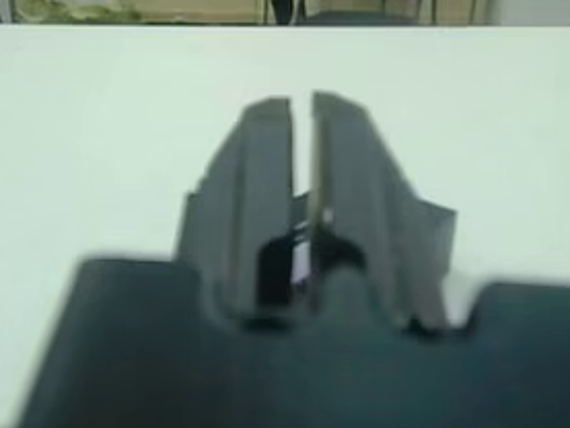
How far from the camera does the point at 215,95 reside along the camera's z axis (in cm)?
43.7

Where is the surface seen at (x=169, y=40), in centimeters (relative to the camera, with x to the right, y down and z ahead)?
(-11.7, -17.6, 60.2)

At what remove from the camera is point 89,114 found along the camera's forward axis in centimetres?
40.1

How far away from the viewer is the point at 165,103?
420 millimetres

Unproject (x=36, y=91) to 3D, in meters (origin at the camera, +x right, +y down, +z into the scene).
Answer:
(-0.184, -0.091, 0.447)

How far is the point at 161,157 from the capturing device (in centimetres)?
33.7

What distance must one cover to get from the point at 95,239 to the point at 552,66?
1.381 ft

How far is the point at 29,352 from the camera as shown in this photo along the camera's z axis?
0.200 metres

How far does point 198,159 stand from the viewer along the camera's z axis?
336 millimetres

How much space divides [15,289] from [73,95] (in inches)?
9.52

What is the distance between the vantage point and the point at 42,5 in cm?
249.1

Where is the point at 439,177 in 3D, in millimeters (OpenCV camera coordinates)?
(80, -19, 312)

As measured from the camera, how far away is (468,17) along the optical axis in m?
2.535

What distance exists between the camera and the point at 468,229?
0.265 meters

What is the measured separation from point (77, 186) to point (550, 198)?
0.763ft
